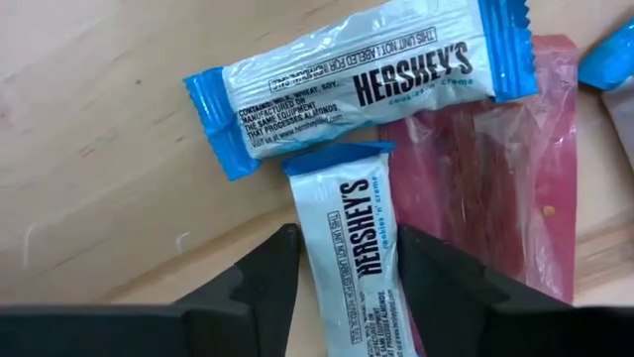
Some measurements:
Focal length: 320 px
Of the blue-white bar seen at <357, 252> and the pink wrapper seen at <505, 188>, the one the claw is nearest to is the blue-white bar.
